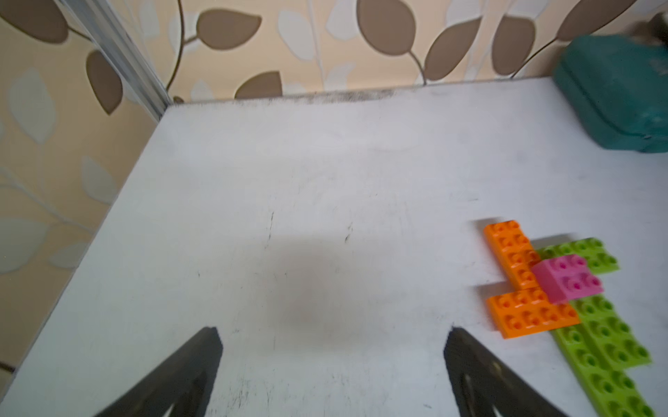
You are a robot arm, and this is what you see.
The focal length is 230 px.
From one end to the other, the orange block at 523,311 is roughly 6.5 cm.
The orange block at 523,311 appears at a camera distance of 19.9 cm.
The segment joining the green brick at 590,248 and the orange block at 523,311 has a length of 10.1 cm.
